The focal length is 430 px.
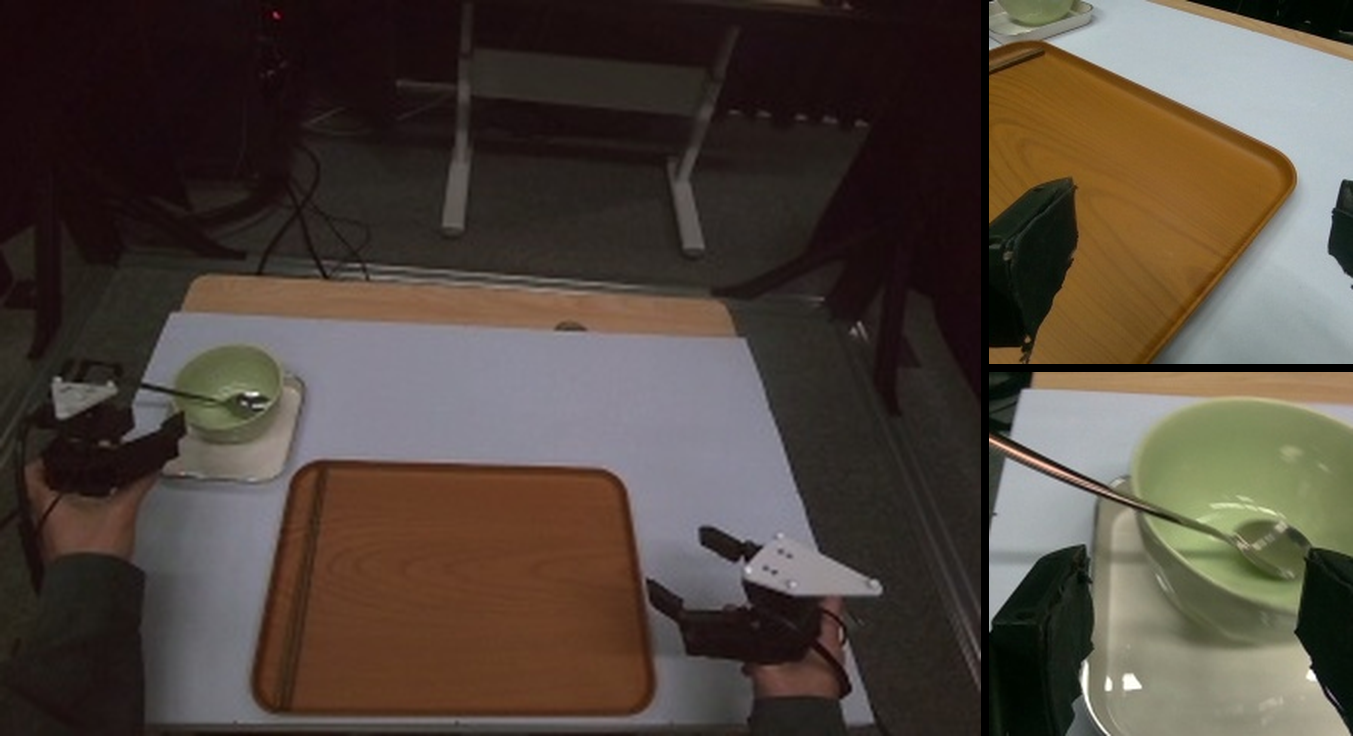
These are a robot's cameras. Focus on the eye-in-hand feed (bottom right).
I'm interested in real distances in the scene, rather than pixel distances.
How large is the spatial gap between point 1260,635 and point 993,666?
120 mm

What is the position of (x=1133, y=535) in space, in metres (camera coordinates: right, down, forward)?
(-0.021, -0.010, 0.229)

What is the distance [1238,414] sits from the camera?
208 mm

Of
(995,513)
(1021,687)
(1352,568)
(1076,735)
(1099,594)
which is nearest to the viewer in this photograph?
(1021,687)

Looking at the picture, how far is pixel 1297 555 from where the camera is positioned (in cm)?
21.5

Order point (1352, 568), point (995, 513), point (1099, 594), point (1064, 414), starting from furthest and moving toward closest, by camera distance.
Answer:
point (1064, 414) → point (995, 513) → point (1099, 594) → point (1352, 568)

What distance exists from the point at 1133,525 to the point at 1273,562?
0.255 ft

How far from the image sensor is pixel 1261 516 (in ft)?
0.752

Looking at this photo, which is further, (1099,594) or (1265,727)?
(1099,594)

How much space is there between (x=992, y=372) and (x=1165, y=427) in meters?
1.412

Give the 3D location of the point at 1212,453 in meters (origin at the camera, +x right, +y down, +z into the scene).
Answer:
(0.021, -0.050, 0.214)

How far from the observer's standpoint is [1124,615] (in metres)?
0.198

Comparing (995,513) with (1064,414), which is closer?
(995,513)

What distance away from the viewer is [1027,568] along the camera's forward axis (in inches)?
8.30

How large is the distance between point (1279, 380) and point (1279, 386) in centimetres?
1.0

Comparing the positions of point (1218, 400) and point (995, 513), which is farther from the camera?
point (995, 513)

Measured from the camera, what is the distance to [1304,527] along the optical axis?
226mm

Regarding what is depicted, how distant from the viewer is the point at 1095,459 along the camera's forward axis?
10.53 inches

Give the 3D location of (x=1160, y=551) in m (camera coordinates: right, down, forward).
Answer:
(-0.004, -0.001, 0.149)

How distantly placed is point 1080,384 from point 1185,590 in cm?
26.4

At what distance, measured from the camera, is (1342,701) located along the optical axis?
8.5cm

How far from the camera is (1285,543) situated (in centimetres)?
21.6
